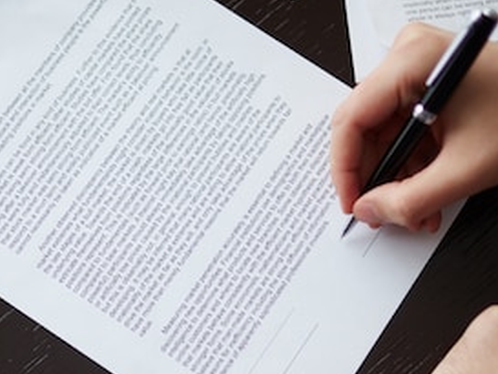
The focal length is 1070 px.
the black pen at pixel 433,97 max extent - 13.6 cm
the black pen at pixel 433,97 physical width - 1.2 cm
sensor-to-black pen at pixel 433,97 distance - 54.2 cm
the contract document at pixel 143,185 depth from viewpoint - 59.2 cm
